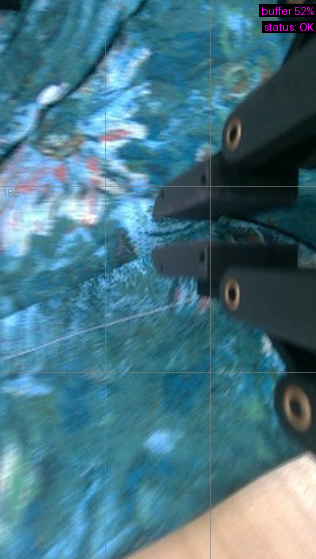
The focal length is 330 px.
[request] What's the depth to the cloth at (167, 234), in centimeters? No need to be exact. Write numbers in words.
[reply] Ten centimetres.
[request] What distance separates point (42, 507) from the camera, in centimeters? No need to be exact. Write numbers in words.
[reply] Eleven centimetres.
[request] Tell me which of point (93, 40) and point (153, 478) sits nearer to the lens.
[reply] Point (153, 478).
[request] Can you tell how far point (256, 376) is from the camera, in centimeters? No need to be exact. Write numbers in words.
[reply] Eight centimetres.
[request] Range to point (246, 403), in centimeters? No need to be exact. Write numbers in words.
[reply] Eight centimetres.
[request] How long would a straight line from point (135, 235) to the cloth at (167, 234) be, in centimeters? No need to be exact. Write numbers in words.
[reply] One centimetre.
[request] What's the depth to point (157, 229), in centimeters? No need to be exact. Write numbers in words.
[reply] Ten centimetres.
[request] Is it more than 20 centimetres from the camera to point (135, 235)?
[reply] No.
